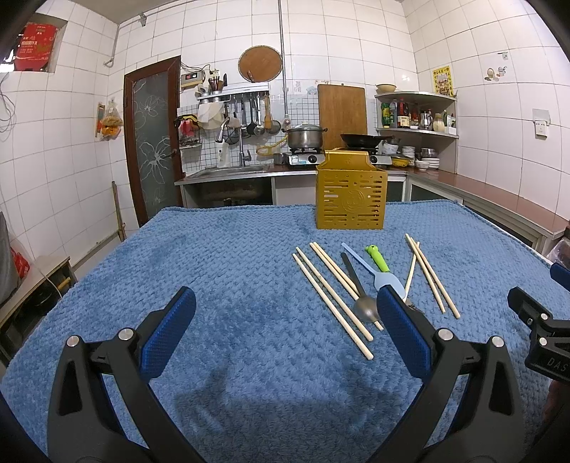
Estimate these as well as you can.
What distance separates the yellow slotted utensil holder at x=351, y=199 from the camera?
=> about 44.5 centimeters
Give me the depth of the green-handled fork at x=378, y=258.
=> about 33.4 centimeters
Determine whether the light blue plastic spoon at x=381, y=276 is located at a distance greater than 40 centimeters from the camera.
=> no
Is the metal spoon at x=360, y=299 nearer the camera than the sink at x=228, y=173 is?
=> yes
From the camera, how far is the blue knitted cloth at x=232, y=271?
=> about 33.3 centimeters
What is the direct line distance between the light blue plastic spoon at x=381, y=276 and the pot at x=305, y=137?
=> about 128.6 centimeters
